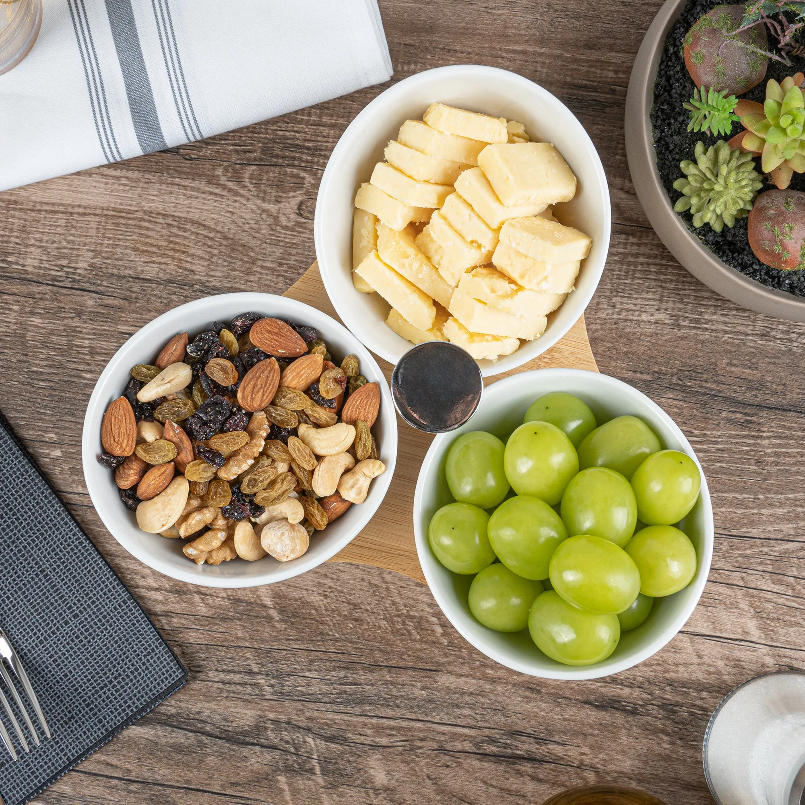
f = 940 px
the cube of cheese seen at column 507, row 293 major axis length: 38mm
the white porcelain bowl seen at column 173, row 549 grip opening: 120mm
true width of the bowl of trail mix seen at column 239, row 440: 122mm
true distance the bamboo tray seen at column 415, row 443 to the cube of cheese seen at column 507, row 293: 80mm
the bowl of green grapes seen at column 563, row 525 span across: 115mm
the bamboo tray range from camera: 396mm
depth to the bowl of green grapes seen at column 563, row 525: 345mm
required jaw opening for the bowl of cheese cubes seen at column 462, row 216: 119mm
